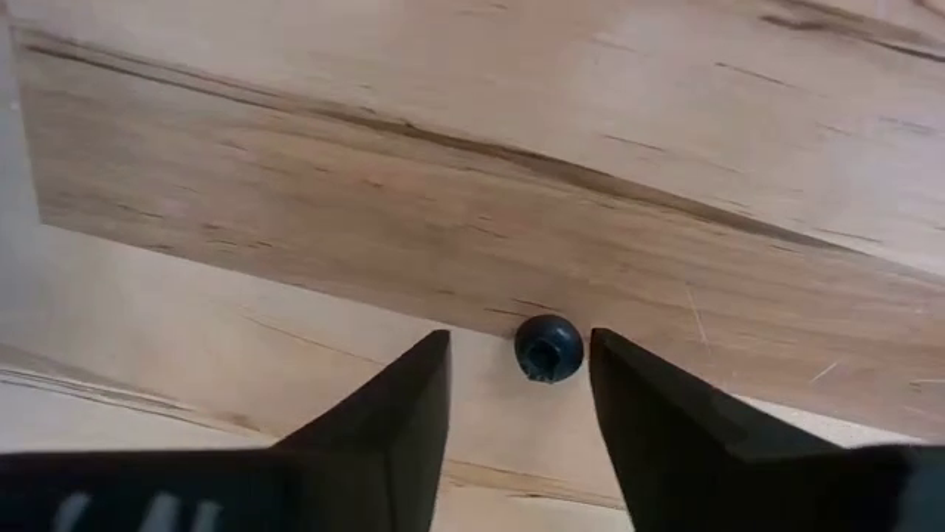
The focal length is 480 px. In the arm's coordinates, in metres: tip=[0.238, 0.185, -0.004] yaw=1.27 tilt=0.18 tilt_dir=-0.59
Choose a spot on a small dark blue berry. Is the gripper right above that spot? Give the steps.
Small dark blue berry: pixel (547, 348)
Going straight down, the gripper lands at: (527, 347)
Error right in the image ≈ 0.004 m
Error up in the image ≈ 0.000 m
Image right, in the arm's axes = (cos(yaw), sin(yaw)) = (cos(1.27), sin(1.27)) = (0.296, 0.955)
Image up, in the arm's axes = (-sin(yaw), cos(yaw)) = (-0.955, 0.296)
Move = error right · image right + error up · image up = 0.004 · (0.296, 0.955) + 0.000 · (-0.955, 0.296) = (0.001, 0.004) m
New position = tip + move = (0.238, 0.185) + (0.001, 0.004) = (0.239, 0.189) m
Length of the move = √(0.001² + 0.004²) = 0.004 m
Lined up (within 0.02 m)? 0.004 < 0.02, so yes
